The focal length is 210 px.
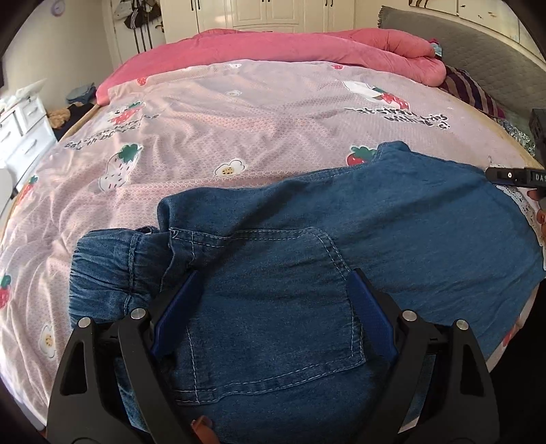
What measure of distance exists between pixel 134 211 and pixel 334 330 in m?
0.186

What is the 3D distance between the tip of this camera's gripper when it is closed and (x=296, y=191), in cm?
5.8

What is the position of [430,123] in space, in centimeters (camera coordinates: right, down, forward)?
(30.0, -17.9, 28.6)

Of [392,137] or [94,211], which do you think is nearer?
[94,211]

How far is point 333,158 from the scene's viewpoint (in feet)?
0.705

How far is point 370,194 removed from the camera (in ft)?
0.481

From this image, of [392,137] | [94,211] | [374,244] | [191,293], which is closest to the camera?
[191,293]

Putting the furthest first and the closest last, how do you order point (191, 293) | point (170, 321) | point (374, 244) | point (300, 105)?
point (300, 105) > point (374, 244) > point (191, 293) > point (170, 321)

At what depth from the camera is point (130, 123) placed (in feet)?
0.989

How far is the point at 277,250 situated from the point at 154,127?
282mm

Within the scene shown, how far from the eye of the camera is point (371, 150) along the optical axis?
0.226m

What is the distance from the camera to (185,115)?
0.921ft

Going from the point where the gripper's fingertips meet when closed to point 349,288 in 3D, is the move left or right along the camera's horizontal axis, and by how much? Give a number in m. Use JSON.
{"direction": "right", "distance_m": 0.043}

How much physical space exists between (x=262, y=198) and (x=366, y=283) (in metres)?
0.080

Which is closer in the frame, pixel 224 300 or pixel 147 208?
pixel 224 300

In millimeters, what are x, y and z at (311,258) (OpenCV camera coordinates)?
(23, 24, 121)

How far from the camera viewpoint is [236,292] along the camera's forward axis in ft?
0.363

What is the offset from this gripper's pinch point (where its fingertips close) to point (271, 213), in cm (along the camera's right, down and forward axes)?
(-0.1, -3.7, 0.5)

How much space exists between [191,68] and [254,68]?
19.3 cm

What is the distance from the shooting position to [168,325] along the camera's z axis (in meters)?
0.067

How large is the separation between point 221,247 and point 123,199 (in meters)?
0.139

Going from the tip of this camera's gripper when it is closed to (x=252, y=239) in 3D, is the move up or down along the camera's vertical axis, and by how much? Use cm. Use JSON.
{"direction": "up", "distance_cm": 2.2}

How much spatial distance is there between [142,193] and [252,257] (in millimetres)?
136

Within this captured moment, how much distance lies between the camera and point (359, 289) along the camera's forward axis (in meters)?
0.093

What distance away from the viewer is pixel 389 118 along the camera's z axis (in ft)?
0.932

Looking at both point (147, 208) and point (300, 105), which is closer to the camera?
point (147, 208)

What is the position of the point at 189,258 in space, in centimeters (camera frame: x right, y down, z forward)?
(-4.5, 2.2, 10.8)
